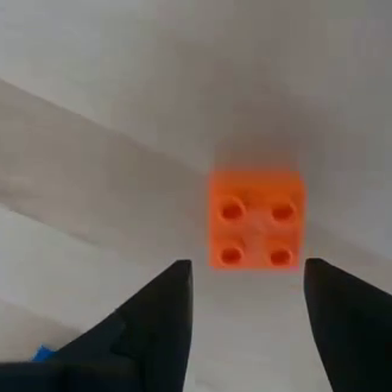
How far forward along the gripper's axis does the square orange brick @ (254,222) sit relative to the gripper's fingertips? 2.6 cm
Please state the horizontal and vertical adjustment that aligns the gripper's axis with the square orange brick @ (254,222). 0.4 cm to the right, 0.7 cm up
